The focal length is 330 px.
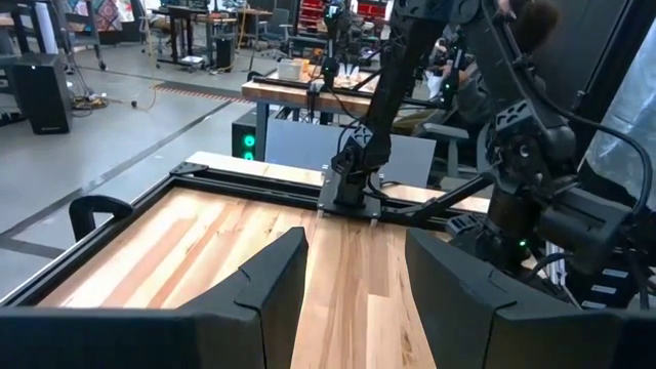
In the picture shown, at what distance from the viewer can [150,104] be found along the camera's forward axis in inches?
149.74

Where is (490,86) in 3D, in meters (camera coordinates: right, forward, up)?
(0.196, 0.403, 0.123)

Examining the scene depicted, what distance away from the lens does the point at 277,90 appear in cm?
161.4

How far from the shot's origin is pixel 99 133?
2.942m

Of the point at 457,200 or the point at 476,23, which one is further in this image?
the point at 457,200

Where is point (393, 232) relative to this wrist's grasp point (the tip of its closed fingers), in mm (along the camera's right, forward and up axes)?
(111, 532, -68)

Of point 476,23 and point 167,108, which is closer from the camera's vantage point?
point 476,23

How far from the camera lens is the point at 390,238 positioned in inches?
24.53

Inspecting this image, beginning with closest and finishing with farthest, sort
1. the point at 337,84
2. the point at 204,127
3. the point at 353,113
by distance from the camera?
the point at 353,113 → the point at 337,84 → the point at 204,127

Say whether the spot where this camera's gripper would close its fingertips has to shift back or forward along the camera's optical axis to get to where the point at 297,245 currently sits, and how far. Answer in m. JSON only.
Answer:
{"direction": "back", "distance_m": 0.021}

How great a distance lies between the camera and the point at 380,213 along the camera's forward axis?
660mm

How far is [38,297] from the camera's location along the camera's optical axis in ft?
1.334

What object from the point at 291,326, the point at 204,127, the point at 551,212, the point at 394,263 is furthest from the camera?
the point at 204,127

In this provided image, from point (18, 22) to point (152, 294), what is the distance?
4.441 metres

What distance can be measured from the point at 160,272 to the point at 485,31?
0.538m

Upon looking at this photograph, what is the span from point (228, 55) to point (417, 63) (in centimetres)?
547.2

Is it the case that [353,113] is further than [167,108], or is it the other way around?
[167,108]

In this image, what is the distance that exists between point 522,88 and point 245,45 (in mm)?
5970

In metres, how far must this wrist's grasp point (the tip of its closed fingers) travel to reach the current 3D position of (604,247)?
0.348

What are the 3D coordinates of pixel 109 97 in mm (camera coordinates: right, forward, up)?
(-2543, 3783, 1029)

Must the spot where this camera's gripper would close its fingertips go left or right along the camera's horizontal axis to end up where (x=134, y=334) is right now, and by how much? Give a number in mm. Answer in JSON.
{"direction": "left", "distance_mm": 31}

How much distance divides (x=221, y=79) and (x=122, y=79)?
132.7 cm

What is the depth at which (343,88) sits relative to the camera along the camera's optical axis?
1.682 m

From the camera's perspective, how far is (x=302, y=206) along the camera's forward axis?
2.222 ft

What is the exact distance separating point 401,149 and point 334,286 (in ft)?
3.956

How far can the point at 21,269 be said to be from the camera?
1522mm

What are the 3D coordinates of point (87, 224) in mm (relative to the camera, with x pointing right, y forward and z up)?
(-404, 547, -63)
